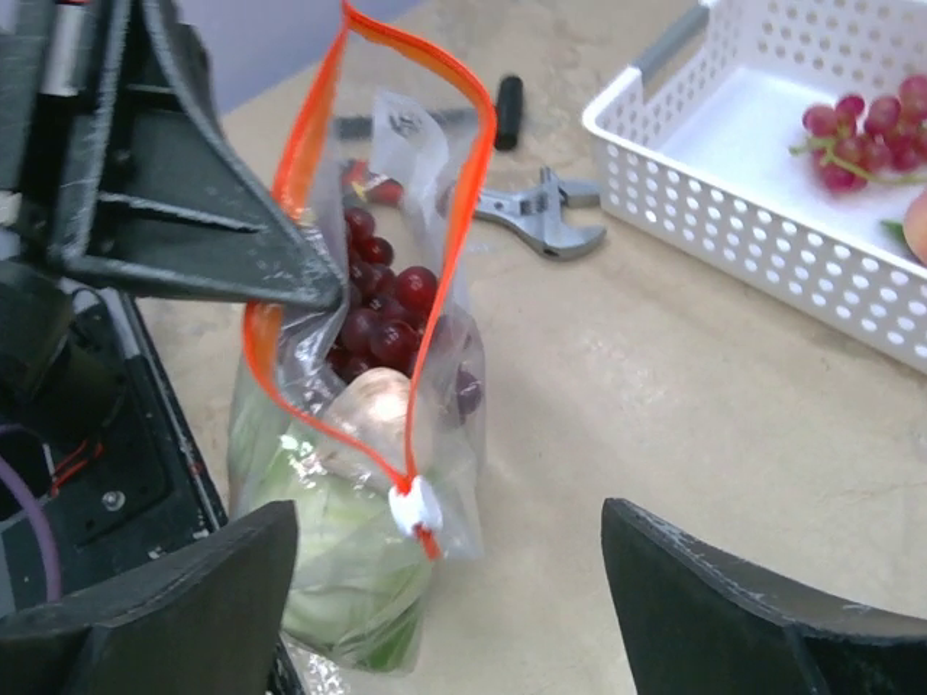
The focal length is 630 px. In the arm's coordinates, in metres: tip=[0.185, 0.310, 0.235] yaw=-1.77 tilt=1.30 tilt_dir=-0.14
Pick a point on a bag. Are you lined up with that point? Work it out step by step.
Bag: at (359, 391)
Where the gripper would land, going straight down: (534, 641)
Error right in the picture ≈ -0.042 m
Error up in the picture ≈ 0.064 m
Picture right, in the arm's axes = (cos(yaw), sin(yaw)) = (cos(-1.77), sin(-1.77)) = (-0.198, -0.980)
Picture up, in the arm's axes = (-sin(yaw), cos(yaw)) = (0.980, -0.198)
Move = error right × picture right + error up × picture up = -0.042 × (-0.198, -0.980) + 0.064 × (0.980, -0.198) = (0.071, 0.028) m
New position = tip + move = (0.185, 0.310) + (0.071, 0.028) = (0.256, 0.338) m
Distance to move = √(0.071² + 0.028²) = 0.076 m
Lined up (within 0.02 m)? 0.076 ≥ 0.02, so no
